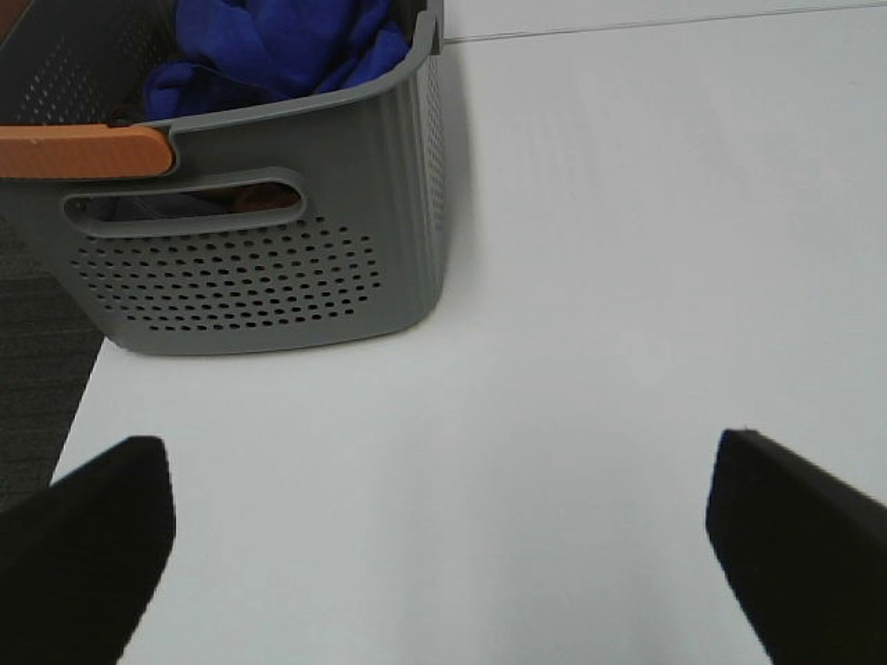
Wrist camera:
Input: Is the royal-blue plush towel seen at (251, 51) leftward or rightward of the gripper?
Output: Left.
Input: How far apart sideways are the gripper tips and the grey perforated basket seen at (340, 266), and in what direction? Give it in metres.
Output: Left by 0.054 metres.
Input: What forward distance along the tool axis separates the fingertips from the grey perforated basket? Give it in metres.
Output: 0.271 metres.
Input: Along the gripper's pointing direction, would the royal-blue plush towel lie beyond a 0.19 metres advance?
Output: Yes.
